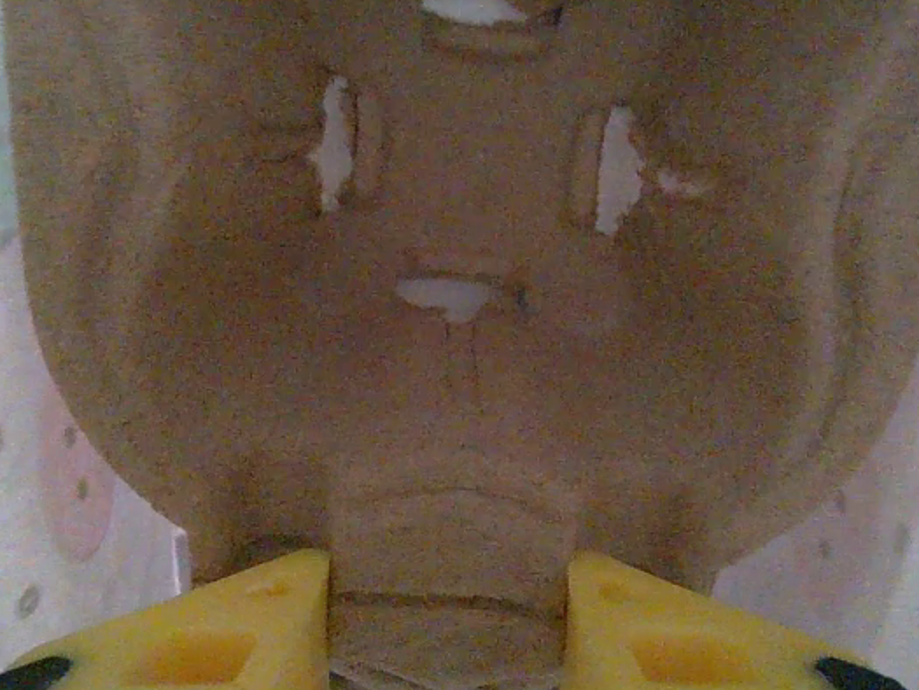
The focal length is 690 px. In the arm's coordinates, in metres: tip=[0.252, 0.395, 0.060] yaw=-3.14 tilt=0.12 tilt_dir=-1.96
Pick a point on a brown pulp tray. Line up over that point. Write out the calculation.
Brown pulp tray: at (459, 300)
Where the gripper would land: (444, 584)
Offset right in the image ≈ 0.004 m
Offset up in the image ≈ 0.028 m
Image right, in the arm's axes = (cos(yaw), sin(yaw)) = (cos(-3.14), sin(-3.14)) = (-1.000, -0.002)
Image up, in the arm's axes = (-sin(yaw), cos(yaw)) = (0.002, -1.000)
Move = offset right × image right + offset up × image up = 0.004 × (-1.000, -0.002) + 0.028 × (0.002, -1.000) = (-0.004, -0.028) m
Goal = tip + move = (0.252, 0.395) + (-0.004, -0.028) = (0.248, 0.367) m
Distance to move = √((-0.004)² + (-0.028)²) = 0.028 m
Lined up before the move (within 0.02 m)? 0.028 ≥ 0.02, so no
